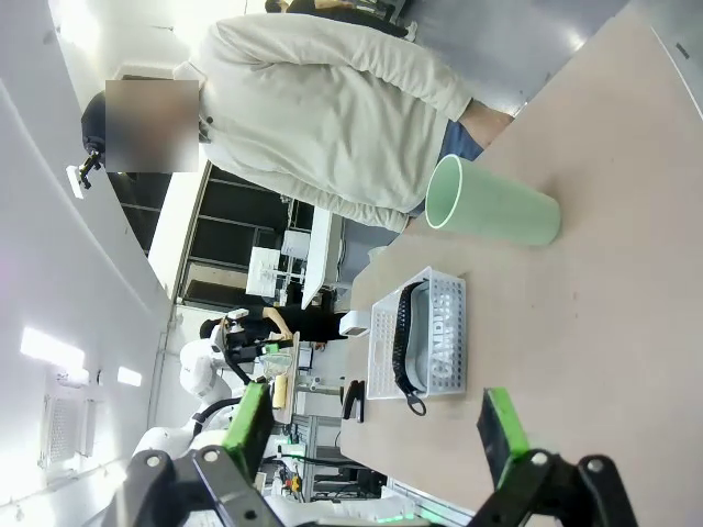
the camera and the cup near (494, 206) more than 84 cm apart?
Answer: No.
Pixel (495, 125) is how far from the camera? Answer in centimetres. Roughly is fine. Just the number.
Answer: 70
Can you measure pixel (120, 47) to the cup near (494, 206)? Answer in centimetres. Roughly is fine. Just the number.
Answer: 406
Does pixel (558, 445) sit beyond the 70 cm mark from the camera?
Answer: No.
